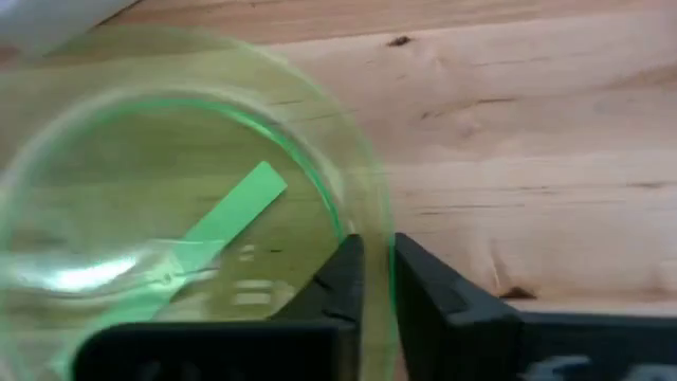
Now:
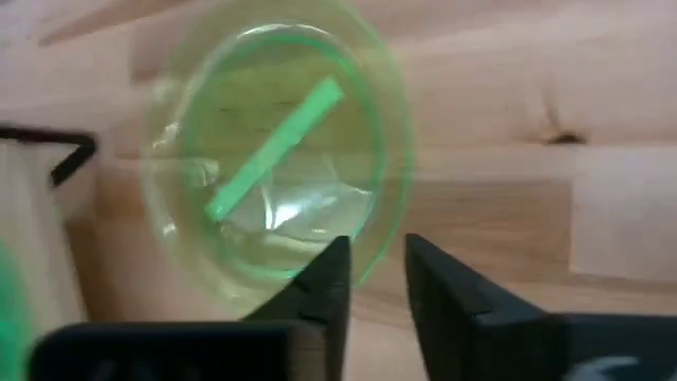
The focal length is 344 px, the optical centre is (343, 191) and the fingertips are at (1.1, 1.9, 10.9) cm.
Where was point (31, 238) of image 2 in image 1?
out of view
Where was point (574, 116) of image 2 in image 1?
[523, 270]
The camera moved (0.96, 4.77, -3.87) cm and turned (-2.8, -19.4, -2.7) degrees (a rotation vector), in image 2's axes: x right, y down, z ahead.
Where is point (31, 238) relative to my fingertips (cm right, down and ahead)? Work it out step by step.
In image 1: out of view, so can't triangulate
Depth ≈ 20.2 cm
Right of the camera ≈ -18.6 cm
Down from the camera ≈ 2.8 cm
From the fingertips = (right, down, depth) - fingertips = (-18.6, 2.8, 20.2) - (1.1, 1.9, 10.9) = (-19.7, 0.9, 9.3) cm
Would the fingertips close on that exact spot? no
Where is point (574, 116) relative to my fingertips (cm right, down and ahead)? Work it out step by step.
In image 1: (523, 270)
Lens distortion: small
Corrected for the turn = (523, 270) rotated by (2.8, 19.4, 2.7) degrees = (703, 287)
Shift in y = 287 - 116 = 171 px
Pixels from centre = 287 - 191 = 96 px
Depth = (focal length × move down - pixels from centre × move ahead) / shift = (344 × 4.77 - 96 × (-3.87)) / 171 = (1640.88 - (-371.52)) / 171 = 2012.4 / 171 = 11.8 cm
Right of the camera = (x - centre x) × depth / focal length = (574 - 343) × 11.8 / 344 = 7.9 cm
Down from the camera = (y - centre y) × depth / focal length = (116 - 191) × 11.8 / 344 = -2.6 cm
From the fingertips = (right, down, depth) - fingertips = (7.9, -2.6, 11.8) - (1.1, 1.9, 10.9) = (6.8, -4.5, 0.9) cm
Would the fingertips close on that exact spot? no
